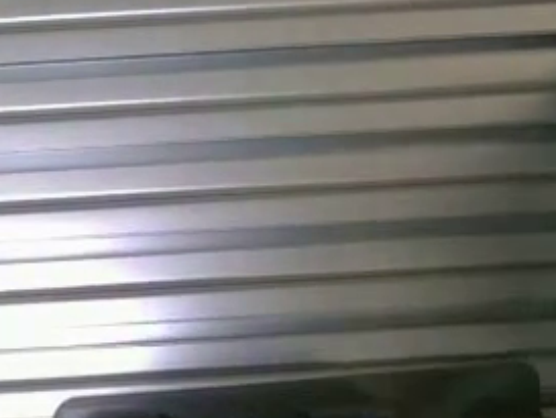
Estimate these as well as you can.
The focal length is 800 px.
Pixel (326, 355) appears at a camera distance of thirty-six centimetres.
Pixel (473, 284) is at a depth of thirty-eight centimetres.
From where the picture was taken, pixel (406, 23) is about thirty-eight centimetres away.
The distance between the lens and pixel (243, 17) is thirty-seven centimetres.
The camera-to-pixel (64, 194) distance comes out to thirty-five centimetres.
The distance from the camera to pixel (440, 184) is thirty-eight centimetres.
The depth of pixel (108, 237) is thirty-five centimetres.
